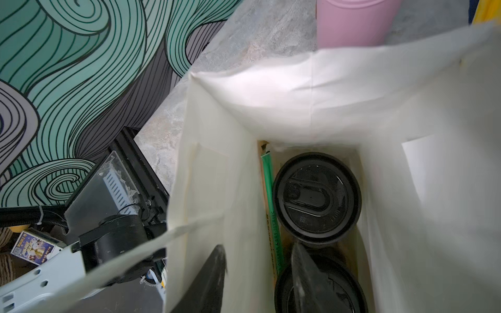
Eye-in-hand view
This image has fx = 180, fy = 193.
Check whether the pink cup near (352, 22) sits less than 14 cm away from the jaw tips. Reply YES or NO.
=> NO
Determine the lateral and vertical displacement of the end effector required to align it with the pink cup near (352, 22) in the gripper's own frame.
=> right 12.0 cm and up 12.6 cm
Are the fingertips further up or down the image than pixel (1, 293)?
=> up
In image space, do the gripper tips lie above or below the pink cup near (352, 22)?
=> below
